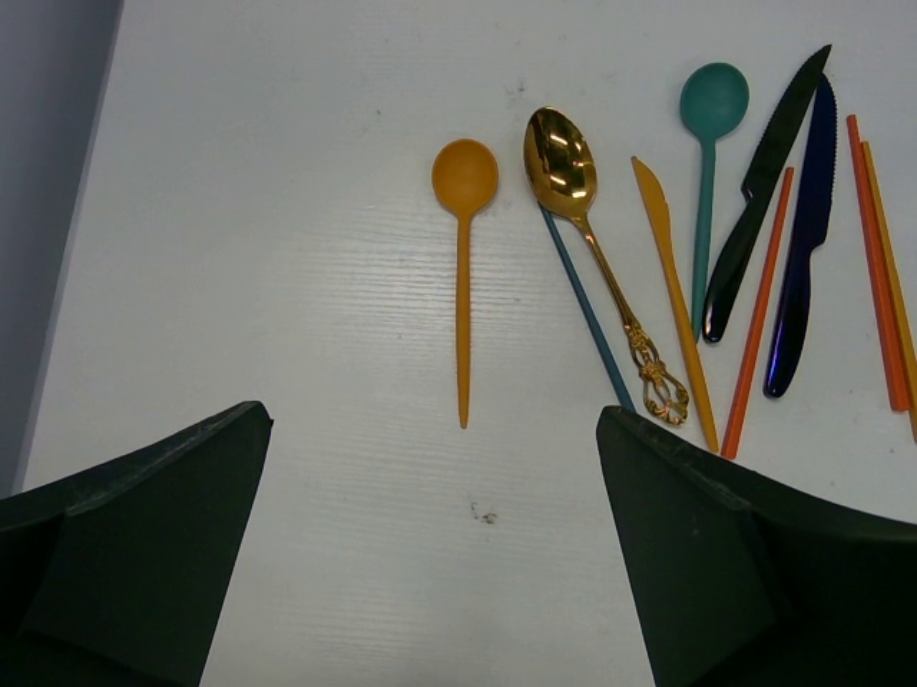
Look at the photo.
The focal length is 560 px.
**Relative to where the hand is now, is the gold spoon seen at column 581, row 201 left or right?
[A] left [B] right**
[B] right

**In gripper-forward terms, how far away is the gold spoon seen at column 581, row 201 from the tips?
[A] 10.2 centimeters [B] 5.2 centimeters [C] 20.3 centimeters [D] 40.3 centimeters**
[C] 20.3 centimeters

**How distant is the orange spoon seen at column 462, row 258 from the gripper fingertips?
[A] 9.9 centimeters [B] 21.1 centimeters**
[B] 21.1 centimeters

